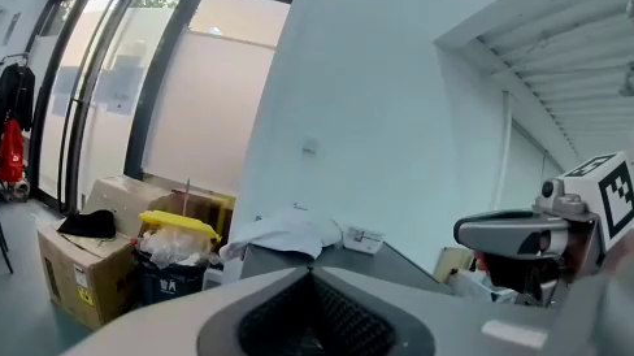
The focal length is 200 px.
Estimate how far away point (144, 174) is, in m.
1.338
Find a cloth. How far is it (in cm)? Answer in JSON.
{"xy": [294, 229], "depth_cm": 55.0}
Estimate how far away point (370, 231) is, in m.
0.646
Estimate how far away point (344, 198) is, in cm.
125.7
